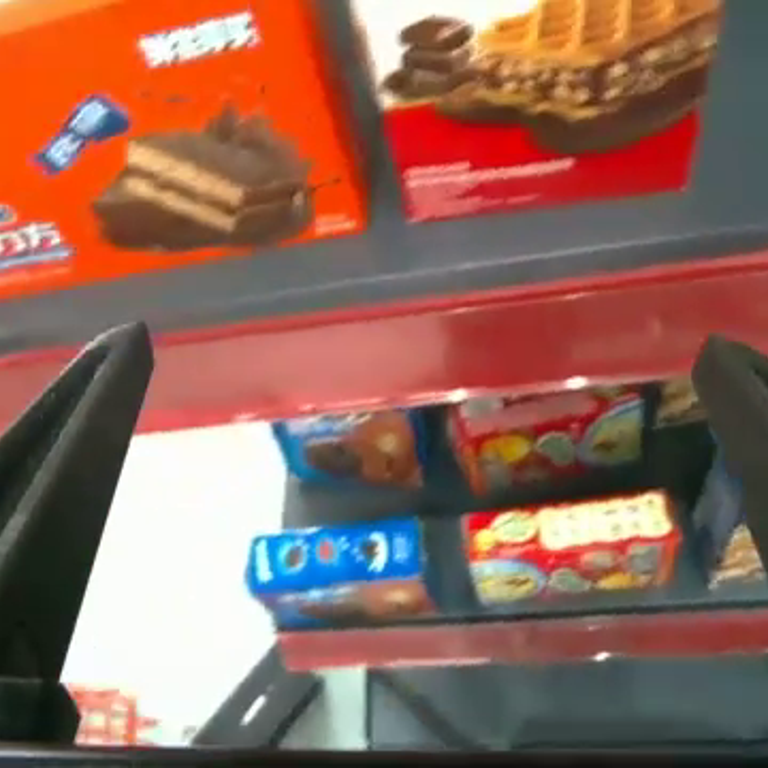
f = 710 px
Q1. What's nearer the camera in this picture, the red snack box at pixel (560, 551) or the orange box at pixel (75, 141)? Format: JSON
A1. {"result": "orange box"}

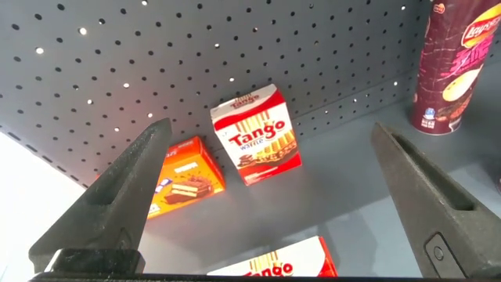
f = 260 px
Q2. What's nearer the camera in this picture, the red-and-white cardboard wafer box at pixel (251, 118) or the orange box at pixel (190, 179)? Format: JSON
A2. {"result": "red-and-white cardboard wafer box"}

